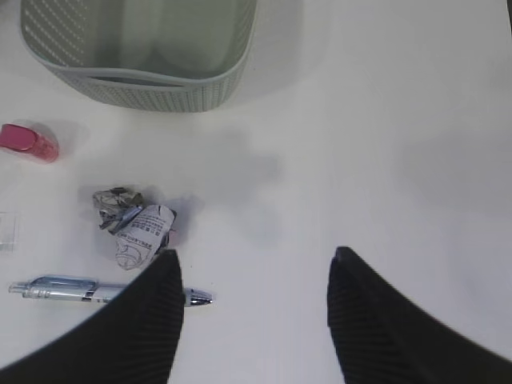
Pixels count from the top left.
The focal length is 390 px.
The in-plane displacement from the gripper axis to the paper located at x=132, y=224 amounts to 3.5 inches to the left and 3.2 inches down.
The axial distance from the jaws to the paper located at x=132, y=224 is 6.2 inches.
